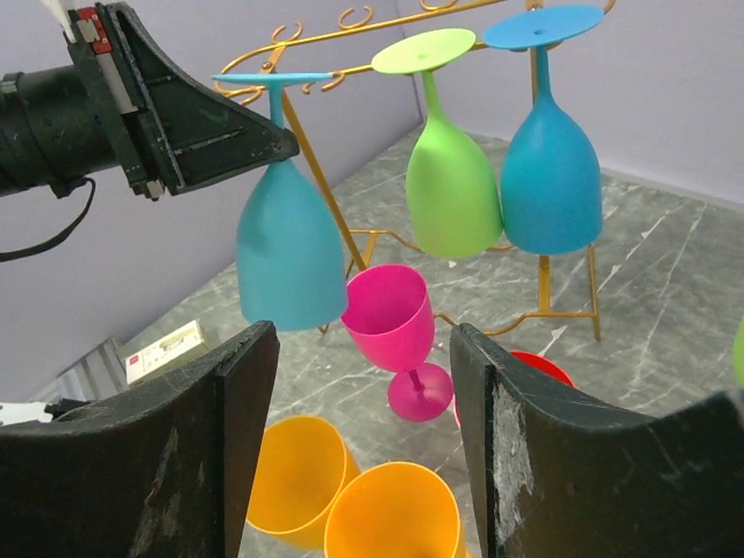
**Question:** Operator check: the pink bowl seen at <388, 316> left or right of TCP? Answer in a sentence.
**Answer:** To grasp the pink bowl seen at <388, 316>, the jaws have to slide right.

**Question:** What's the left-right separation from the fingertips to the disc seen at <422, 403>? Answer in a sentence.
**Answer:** Relative to the jaws, the side-to-side position of the disc seen at <422, 403> is 4.9 cm to the right.

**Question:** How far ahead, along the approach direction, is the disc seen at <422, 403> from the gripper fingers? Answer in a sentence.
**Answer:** In the pointing direction, the distance still to close between the jaws and the disc seen at <422, 403> is 12.8 cm.

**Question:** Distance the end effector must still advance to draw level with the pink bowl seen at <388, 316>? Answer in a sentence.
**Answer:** Ignoring sideways offset, the pink bowl seen at <388, 316> is ahead of the fingertips along the gripper's pointing direction by 18.1 cm.

